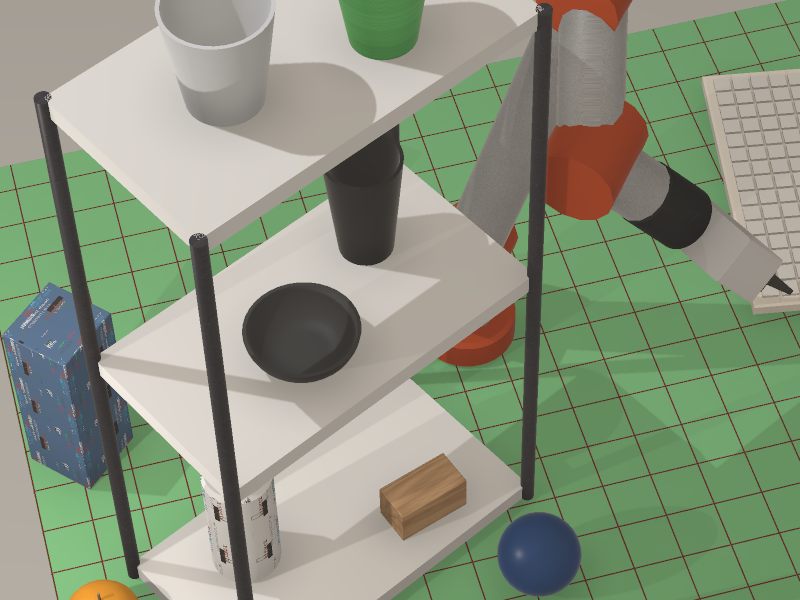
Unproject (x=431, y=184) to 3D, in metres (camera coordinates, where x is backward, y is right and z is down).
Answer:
(-2.514, 0.031, -0.115)

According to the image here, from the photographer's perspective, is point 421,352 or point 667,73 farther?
point 667,73

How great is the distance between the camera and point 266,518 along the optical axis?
2.145 meters

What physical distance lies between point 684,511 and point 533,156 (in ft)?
1.613

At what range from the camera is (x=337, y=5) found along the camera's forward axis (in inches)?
70.88

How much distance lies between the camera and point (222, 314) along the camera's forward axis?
79.29 inches

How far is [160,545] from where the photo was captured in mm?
2239

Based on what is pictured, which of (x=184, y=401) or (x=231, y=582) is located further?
(x=231, y=582)

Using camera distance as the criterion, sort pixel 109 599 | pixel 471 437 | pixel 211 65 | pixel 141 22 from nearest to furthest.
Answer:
pixel 211 65 → pixel 109 599 → pixel 471 437 → pixel 141 22

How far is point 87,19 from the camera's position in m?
3.577

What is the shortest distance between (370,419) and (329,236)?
1.001 ft

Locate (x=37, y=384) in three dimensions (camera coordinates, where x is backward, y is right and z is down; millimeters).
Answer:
(-2202, -316, 74)

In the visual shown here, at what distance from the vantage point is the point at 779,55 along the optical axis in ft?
8.571

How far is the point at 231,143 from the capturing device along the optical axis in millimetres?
1722

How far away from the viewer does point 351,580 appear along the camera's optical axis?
2213mm

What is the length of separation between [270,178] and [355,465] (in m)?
0.632

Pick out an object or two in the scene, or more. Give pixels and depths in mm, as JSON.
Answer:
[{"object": "ball", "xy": [539, 554], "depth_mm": 2166}]

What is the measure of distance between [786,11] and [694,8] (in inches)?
36.27
